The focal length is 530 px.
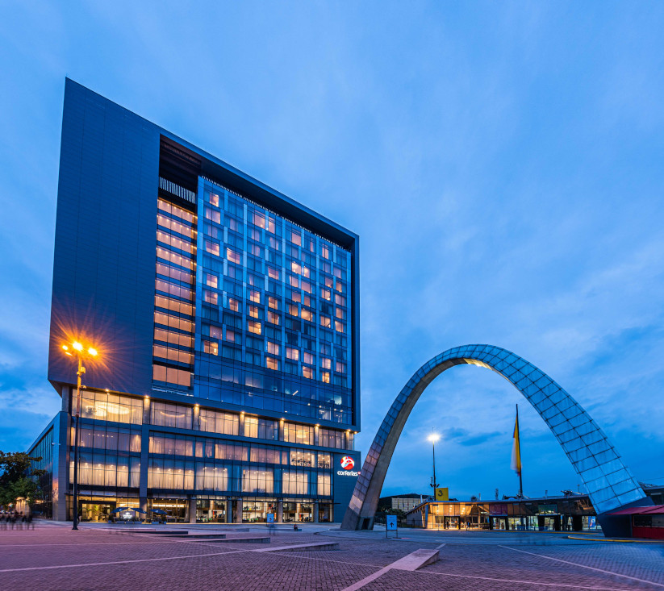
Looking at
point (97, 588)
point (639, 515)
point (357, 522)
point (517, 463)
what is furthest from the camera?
point (517, 463)

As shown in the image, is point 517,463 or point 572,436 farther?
point 517,463

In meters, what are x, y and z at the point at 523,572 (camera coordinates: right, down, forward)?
(5.74, 8.30, 15.77)

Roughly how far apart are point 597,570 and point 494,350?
28.3 m

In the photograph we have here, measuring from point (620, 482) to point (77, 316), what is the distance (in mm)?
68503

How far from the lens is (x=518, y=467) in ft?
214

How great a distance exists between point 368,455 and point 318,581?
123ft

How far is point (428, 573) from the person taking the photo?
48.9ft

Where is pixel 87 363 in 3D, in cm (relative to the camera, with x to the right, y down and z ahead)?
(-3392, 940, 7294)

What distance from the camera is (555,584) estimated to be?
42.2ft

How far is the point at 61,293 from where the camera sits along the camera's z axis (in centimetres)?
7356

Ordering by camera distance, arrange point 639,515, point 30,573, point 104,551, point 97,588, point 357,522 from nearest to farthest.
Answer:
point 97,588
point 30,573
point 104,551
point 639,515
point 357,522

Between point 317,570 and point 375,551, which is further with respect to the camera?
point 375,551

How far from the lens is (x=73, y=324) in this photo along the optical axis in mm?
73625

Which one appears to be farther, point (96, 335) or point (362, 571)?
point (96, 335)

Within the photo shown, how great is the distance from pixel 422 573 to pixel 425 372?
32.7 m

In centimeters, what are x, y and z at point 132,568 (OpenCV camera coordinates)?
(-538, 739, 1420)

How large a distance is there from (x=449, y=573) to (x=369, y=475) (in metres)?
33.5

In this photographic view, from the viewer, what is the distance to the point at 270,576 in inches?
520

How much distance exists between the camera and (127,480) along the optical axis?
7519 cm

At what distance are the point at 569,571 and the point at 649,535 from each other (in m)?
21.6

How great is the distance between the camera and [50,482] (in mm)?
74438

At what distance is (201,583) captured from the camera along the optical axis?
11.8 m
